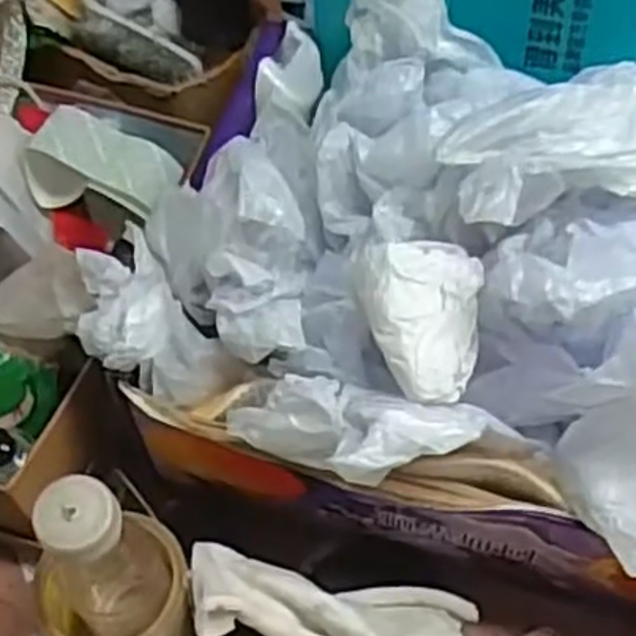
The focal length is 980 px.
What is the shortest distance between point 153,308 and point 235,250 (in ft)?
0.18

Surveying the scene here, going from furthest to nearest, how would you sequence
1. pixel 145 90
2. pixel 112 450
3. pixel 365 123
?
pixel 145 90 > pixel 112 450 > pixel 365 123

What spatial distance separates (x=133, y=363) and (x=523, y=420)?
0.21 m

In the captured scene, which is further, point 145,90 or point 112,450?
point 145,90

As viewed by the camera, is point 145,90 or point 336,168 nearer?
point 336,168

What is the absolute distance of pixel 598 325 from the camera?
48.3 cm

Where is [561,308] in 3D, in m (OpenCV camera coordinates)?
(0.105, -0.004, 0.431)

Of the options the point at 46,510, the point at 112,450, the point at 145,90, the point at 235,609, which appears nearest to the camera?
the point at 46,510

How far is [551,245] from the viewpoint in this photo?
0.50 meters

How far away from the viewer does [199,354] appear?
0.53m

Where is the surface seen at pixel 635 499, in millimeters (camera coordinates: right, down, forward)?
(148, 85, 456)

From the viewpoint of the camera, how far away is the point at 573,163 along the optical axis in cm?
45.9

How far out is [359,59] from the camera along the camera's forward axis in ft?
1.93

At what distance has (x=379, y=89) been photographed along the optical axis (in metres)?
0.56

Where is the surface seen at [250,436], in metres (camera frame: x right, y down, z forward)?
(-0.034, 0.059, 0.482)

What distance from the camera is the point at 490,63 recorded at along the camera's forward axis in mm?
589

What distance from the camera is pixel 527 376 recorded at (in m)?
0.50

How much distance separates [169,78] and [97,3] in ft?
0.31

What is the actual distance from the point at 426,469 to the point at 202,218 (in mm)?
177

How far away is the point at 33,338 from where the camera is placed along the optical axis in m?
0.61

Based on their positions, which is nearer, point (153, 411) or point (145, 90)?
point (153, 411)

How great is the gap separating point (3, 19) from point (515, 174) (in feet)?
1.45

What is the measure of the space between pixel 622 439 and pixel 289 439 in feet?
0.52
